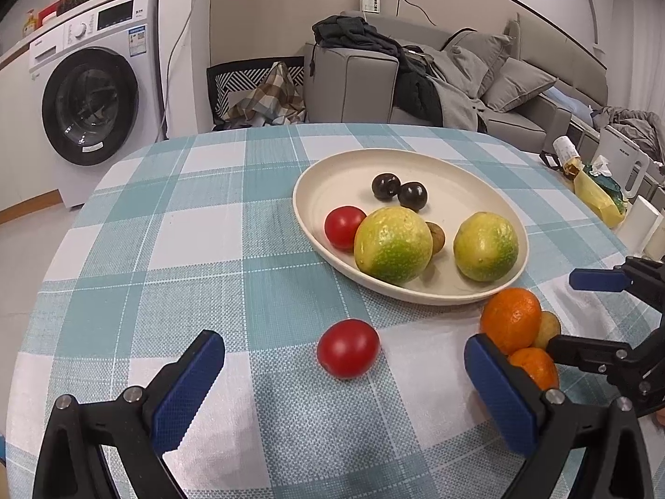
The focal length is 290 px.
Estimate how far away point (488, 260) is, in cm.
16.2
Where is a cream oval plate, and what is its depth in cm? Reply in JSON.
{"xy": [314, 176], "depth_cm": 24.5}
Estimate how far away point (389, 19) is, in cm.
116.7
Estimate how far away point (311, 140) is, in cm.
35.7
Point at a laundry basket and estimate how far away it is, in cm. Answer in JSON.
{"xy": [258, 91], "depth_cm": 126.0}
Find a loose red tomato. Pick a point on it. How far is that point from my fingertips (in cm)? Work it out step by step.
Where the fingertips would meet: pixel (341, 325), depth ~ 13.1 cm
Loose red tomato: pixel (348, 347), depth ~ 12.8 cm
Forward = object depth - fingertip depth = 12.8 - 13.1 = -0.3 cm
Right of the fingertips ~ 0.3 cm
Down from the fingertips ~ 1.0 cm
Total distance = sqrt(forward**2 + right**2 + down**2) = sqrt((-0.3)**2 + 0.3**2 + 1.0**2) = 1.1 cm
